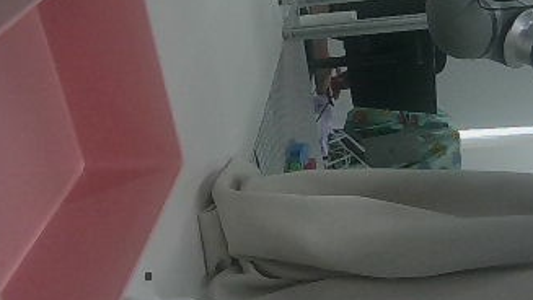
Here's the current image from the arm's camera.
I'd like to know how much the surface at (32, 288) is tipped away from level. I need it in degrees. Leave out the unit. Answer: 89
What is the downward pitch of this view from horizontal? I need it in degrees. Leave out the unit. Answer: 12
